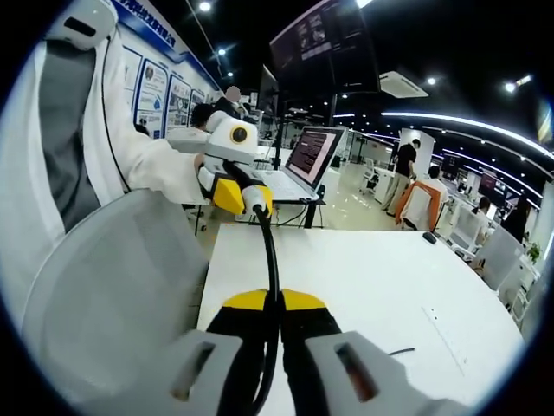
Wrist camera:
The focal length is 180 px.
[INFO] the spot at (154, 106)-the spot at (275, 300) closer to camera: spot at (275, 300)
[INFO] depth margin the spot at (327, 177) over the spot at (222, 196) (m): 1.8
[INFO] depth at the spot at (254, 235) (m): 0.6
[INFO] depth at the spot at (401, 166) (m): 2.8
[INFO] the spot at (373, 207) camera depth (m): 3.4
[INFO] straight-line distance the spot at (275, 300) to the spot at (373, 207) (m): 3.9
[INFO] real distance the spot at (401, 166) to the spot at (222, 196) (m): 3.6
